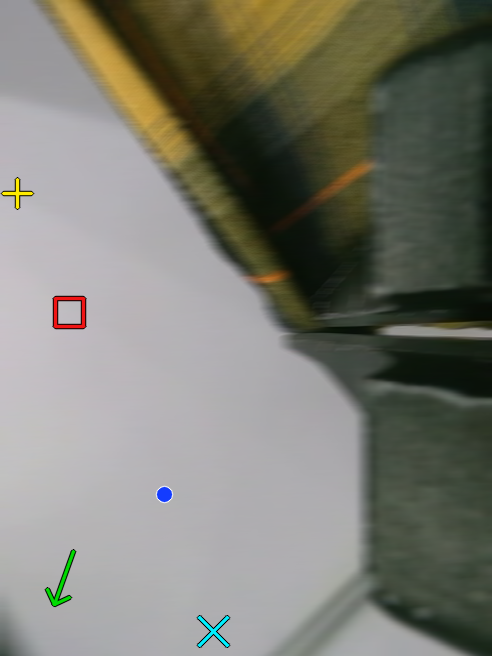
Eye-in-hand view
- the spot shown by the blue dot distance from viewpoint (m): 0.52
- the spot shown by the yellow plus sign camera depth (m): 0.48
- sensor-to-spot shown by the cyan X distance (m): 0.54
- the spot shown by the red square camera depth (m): 0.49
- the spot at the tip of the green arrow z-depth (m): 0.51
